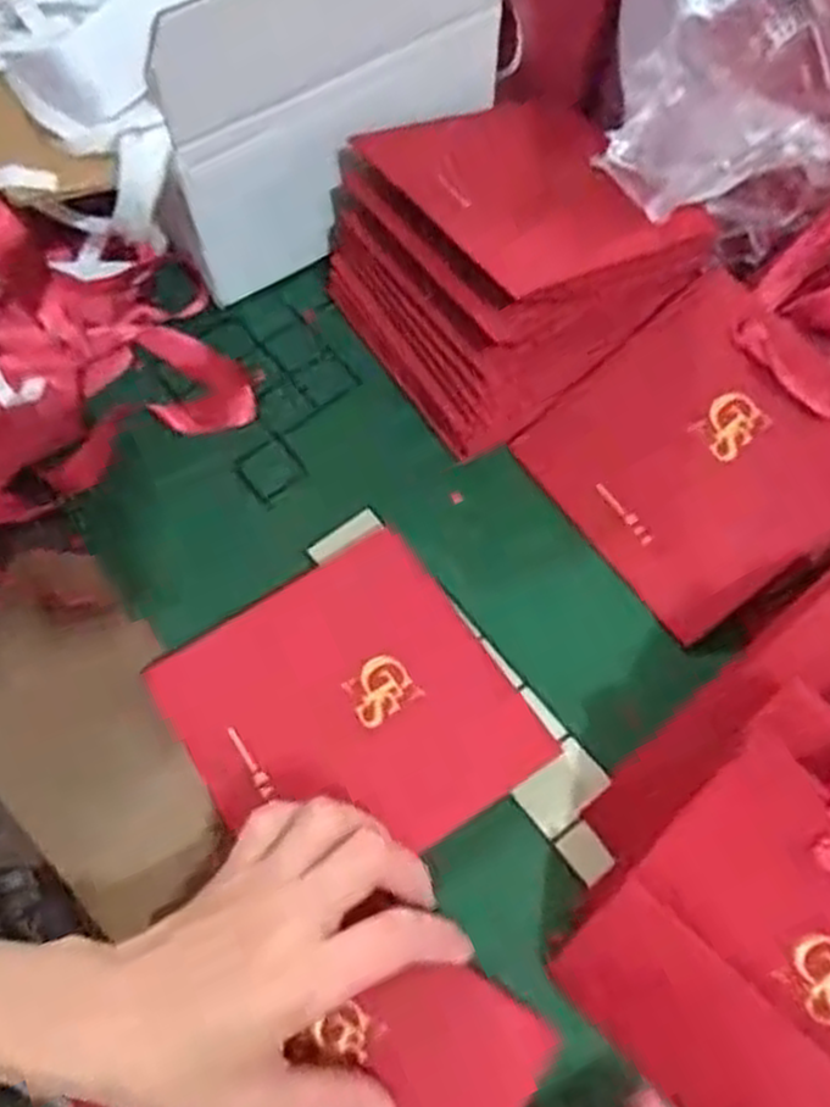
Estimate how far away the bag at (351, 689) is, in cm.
43.0
